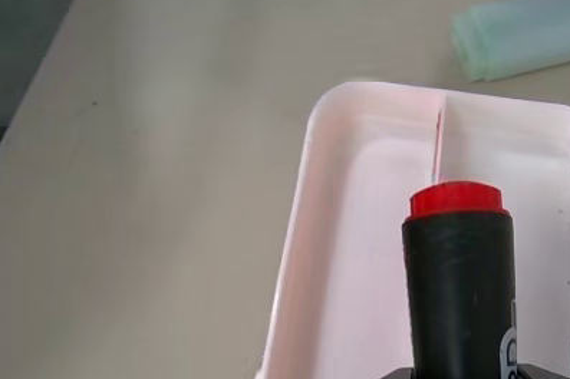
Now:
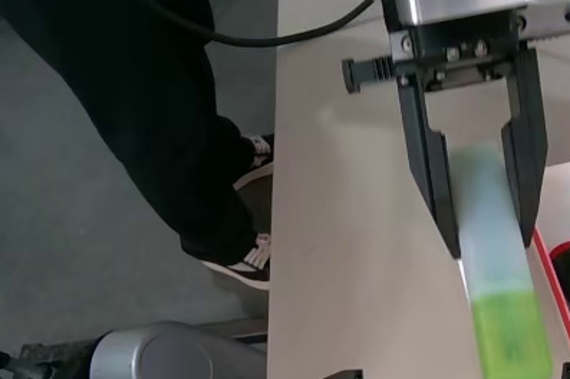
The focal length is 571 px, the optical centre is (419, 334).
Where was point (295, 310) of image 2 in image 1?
[14, 199]
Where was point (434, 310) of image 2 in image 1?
[229, 276]
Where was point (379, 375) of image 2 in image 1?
[96, 356]
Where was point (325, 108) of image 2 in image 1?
out of view
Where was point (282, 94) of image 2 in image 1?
out of view
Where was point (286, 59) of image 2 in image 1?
out of view
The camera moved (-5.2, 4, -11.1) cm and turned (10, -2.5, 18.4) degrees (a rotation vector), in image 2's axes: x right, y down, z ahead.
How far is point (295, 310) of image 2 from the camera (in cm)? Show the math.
Same point in image 1: (14, 199)
Lens distortion: too large to triangulate
Estimated depth ≈ 28.4 cm
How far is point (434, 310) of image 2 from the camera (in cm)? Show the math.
Same point in image 1: (229, 276)
Lens distortion: small
Without the rotation = (229, 276) rotated by (-10, 2.5, -18.4) degrees = (262, 433)
Disparity in x = 262 - 434 = -172 px
Pixels from centre = 262 - 419 = -157 px
Depth = (focal length * move right - pixels from centre * move ahead) / disparity = (571 * (-5.2) - (-157) * (-11.1)) / (-172) = (-2969.2 - 1742.7) / (-172) = -4711.9 / (-172) = 27.4 cm
